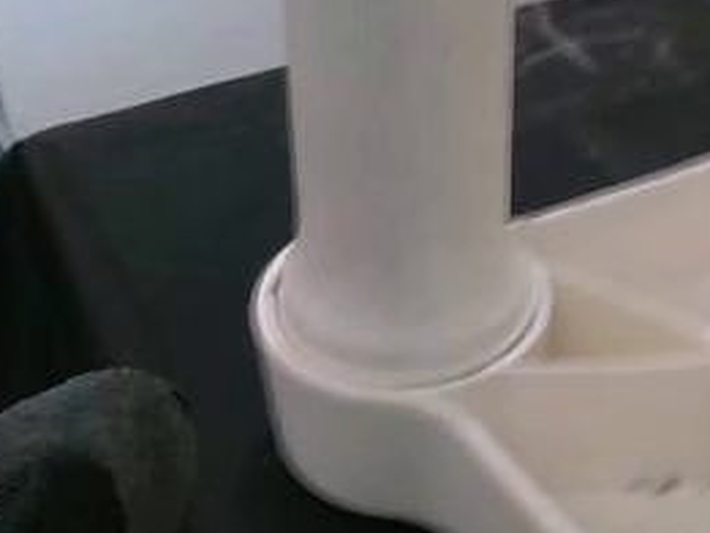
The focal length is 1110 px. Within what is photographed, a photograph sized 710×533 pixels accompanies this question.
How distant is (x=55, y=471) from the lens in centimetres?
7.9

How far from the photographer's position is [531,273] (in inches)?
9.12

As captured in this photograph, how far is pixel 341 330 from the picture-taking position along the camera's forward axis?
22.3 centimetres

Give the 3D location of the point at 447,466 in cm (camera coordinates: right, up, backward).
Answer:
(1.8, -3.7, -20.5)

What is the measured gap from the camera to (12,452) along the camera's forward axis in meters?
0.08

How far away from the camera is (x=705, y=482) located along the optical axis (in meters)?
0.22

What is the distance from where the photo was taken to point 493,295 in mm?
224

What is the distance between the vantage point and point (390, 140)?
0.672ft

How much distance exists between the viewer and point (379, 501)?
0.22 metres

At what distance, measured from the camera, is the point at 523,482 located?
0.622 ft
